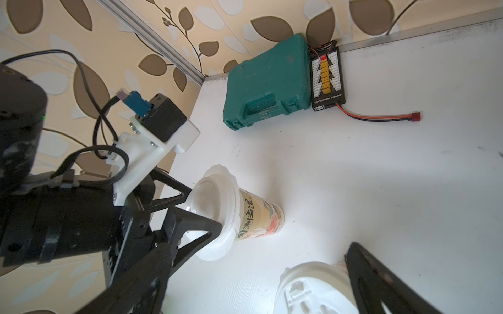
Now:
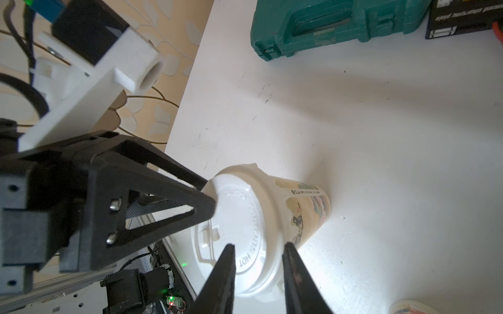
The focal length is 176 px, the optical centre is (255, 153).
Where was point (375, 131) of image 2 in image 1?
[300, 162]
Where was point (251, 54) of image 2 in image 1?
[224, 127]
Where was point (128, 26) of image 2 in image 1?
moved
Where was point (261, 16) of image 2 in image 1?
[228, 106]
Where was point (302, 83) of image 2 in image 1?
[258, 141]
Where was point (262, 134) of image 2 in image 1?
[236, 178]
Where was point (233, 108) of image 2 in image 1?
[214, 163]
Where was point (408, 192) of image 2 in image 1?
[323, 193]
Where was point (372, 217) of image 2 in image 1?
[308, 214]
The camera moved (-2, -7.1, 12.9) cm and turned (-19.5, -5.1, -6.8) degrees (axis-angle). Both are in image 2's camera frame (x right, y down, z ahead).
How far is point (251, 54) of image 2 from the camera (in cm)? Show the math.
In image 1: (224, 127)
Lens distortion: small, but non-square pixels can throw off triangulation
Depth ≈ 38.9 cm
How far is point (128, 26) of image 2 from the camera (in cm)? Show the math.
In image 1: it moved, so can't triangulate
Depth ≈ 10.5 cm
